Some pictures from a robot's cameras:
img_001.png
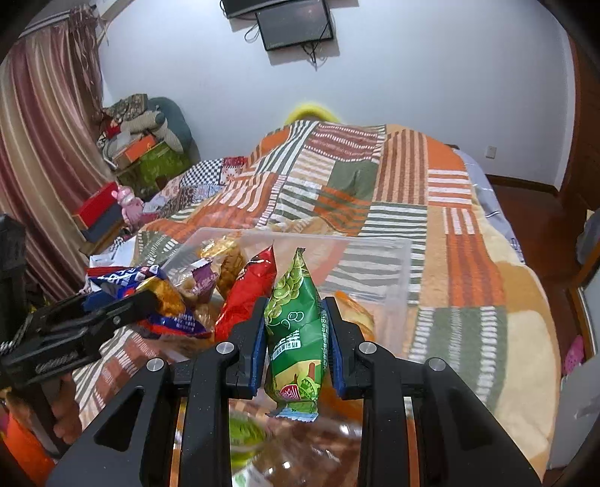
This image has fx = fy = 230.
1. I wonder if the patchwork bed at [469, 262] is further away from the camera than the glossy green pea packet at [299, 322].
Yep
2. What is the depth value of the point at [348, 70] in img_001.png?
100.3 centimeters from the camera.
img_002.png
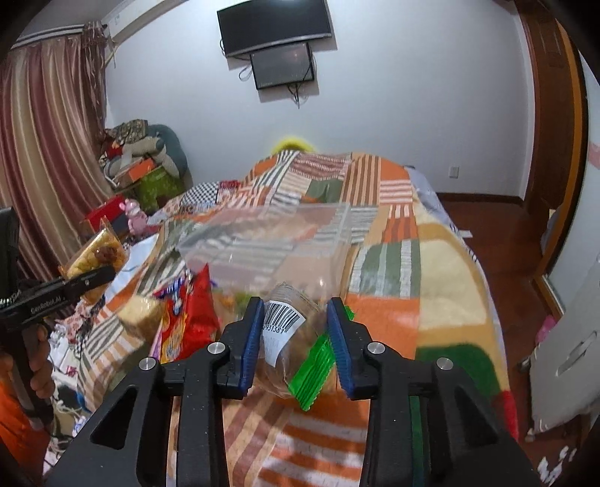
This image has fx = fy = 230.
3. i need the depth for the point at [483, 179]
Around 139.2 centimeters.
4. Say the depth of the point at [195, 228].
Maybe 49.1 centimeters.
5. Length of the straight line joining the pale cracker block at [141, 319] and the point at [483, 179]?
They're about 223.2 centimeters apart.
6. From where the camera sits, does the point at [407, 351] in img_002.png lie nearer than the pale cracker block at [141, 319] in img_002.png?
Yep
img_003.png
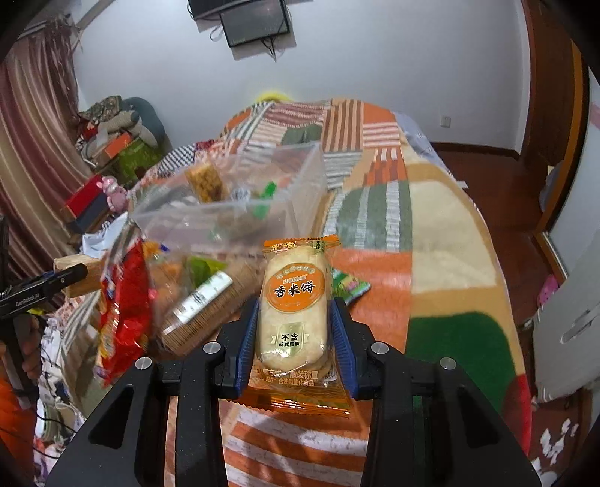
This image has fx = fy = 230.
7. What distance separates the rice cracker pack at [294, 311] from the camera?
It's about 10.3 centimeters away.
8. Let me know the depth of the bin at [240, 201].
20.9 centimeters from the camera.
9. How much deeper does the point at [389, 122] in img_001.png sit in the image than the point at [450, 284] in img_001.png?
Depth difference is 96.4 centimeters.
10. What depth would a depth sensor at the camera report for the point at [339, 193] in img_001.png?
Roughly 47.3 centimeters from the viewpoint.
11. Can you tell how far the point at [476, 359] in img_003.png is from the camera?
That's 11.9 centimeters.
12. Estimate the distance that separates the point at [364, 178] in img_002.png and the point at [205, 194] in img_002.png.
roughly 81.0 centimeters
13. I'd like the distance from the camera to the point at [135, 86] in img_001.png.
120.0 centimeters or so.
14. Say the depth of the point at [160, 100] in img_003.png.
Depth: 128.5 centimeters.
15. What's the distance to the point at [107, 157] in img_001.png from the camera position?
123.7 centimeters.
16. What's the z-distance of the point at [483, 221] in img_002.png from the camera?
129.3 centimeters.
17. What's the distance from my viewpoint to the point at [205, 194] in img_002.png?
112.8 centimeters from the camera.
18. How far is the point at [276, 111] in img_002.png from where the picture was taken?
Maybe 140.7 centimeters.
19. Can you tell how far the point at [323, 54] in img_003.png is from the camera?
The depth is 105.8 centimeters.
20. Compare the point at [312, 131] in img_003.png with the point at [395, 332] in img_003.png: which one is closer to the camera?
I'd say the point at [395, 332] in img_003.png.
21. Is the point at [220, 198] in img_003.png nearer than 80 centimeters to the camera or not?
Yep
